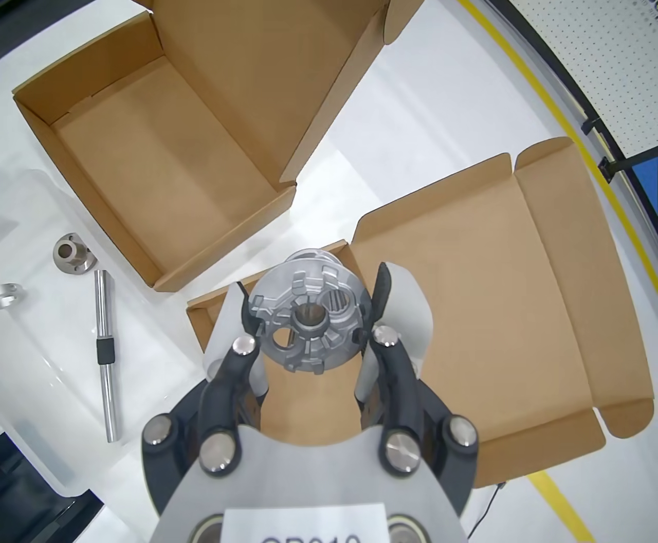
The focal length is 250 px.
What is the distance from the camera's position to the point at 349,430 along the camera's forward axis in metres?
0.359

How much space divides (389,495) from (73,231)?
452mm

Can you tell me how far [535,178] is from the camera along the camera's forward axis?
251 millimetres

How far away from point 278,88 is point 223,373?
27.3 centimetres

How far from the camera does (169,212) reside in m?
0.334

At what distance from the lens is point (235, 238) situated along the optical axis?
31.4 centimetres

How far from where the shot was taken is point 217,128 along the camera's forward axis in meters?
0.355

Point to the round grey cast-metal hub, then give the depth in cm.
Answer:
[309,322], 10.9 cm

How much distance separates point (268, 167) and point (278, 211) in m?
0.060

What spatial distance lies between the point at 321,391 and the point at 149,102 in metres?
0.495

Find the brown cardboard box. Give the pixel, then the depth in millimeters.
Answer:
[489,320], 282 millimeters

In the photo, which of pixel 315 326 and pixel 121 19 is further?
pixel 121 19

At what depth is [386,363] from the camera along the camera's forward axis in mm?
82

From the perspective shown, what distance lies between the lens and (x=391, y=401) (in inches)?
2.79

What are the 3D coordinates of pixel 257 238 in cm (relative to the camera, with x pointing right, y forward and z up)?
(-10.2, 36.4, 4.4)

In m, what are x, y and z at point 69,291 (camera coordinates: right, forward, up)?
(-0.342, 0.306, -0.028)

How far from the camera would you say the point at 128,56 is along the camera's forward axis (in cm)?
31.5

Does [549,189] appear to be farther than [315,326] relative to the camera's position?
Yes
